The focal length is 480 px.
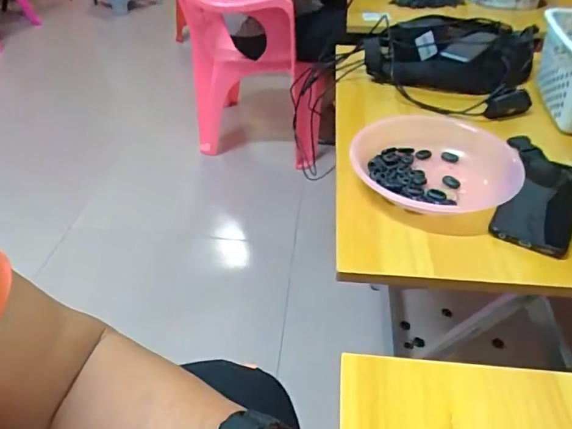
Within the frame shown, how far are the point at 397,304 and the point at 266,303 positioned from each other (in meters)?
0.461

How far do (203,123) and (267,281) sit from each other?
54.1 centimetres

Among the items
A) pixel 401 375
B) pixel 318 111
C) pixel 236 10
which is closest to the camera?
pixel 401 375

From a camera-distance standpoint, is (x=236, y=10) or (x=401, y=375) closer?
(x=401, y=375)

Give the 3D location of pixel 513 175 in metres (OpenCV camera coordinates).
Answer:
(0.251, -0.043, 0.528)

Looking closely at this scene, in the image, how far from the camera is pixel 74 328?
326 millimetres

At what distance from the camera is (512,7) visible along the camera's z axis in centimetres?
113.6

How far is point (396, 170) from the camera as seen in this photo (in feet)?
1.922

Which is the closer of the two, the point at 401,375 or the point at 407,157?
the point at 401,375

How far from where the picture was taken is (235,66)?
4.521 ft

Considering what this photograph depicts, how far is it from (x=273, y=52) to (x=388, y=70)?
0.584 metres

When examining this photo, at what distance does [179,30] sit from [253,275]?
125.4cm

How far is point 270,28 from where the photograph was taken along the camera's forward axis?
3.927ft

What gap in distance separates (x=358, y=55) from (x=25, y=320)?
0.666m

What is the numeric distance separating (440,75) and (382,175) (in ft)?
0.988

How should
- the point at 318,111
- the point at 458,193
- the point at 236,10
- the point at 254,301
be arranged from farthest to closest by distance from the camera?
the point at 254,301 > the point at 236,10 > the point at 318,111 > the point at 458,193

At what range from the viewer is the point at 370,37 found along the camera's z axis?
832mm

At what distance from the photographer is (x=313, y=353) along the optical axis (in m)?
1.347

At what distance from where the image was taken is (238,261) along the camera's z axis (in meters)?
1.492

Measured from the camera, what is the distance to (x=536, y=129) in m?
0.695

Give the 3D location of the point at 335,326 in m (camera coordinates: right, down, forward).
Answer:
(0.135, 0.305, 1.297)

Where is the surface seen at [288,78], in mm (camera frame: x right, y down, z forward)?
(8, -536, 1893)

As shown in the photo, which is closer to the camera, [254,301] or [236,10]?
[236,10]
